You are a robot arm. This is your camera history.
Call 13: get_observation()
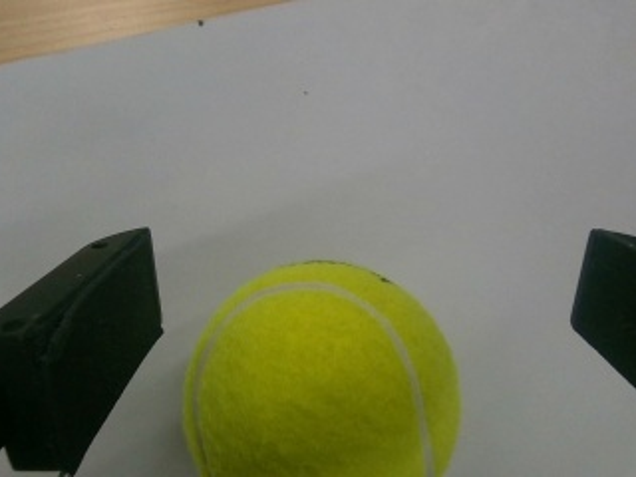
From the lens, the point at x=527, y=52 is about 25 centimeters away.
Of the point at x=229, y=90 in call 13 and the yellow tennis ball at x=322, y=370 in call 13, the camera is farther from the point at x=229, y=90 in call 13.
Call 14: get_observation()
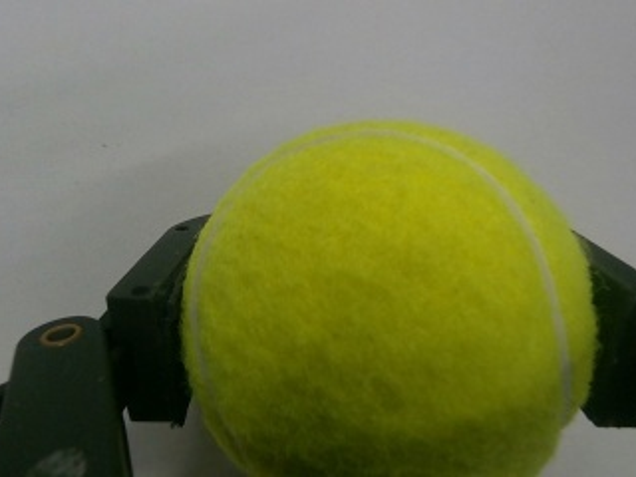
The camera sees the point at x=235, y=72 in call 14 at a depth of 14 centimeters.
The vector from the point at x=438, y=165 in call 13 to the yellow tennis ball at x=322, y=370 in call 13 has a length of 14 centimeters.
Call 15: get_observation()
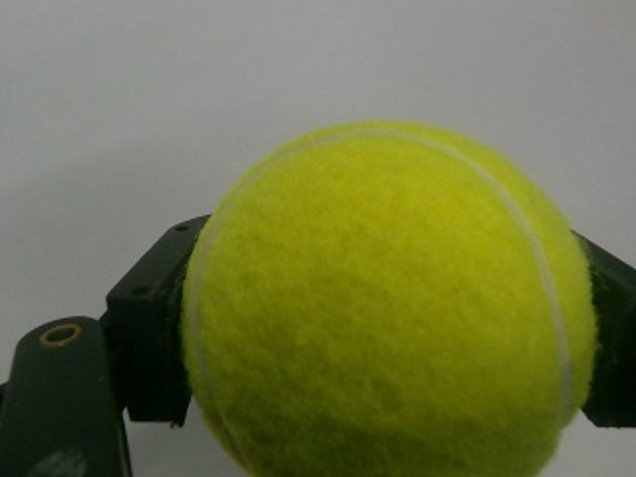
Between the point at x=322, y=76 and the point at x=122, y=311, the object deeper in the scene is the point at x=322, y=76.
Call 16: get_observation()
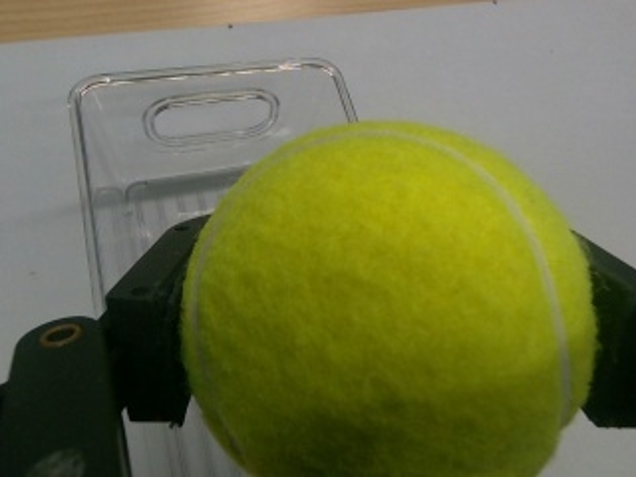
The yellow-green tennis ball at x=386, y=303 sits 6 centimeters from the camera.
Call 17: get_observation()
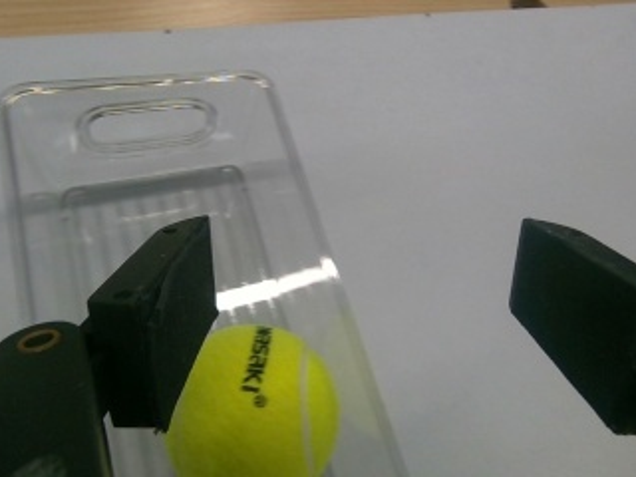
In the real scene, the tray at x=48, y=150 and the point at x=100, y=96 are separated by 7 centimeters, point to point.
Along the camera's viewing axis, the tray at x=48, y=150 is 22 centimeters out.
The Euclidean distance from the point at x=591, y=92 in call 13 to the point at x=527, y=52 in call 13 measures 4 centimeters.
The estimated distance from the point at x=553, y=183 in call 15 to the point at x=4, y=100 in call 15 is 23 centimeters.
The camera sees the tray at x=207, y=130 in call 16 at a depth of 24 centimeters.
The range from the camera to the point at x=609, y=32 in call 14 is 18 centimeters.
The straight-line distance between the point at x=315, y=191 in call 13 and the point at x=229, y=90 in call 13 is 6 centimeters.
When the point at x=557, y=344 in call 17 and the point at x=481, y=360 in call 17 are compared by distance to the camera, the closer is the point at x=557, y=344 in call 17.
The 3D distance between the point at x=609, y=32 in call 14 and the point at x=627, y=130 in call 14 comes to 5 centimeters.
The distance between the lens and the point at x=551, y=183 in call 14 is 15 centimeters.
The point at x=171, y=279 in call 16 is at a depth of 8 centimeters.
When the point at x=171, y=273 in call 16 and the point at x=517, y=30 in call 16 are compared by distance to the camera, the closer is the point at x=171, y=273 in call 16.
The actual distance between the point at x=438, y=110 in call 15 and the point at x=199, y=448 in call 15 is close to 17 centimeters.
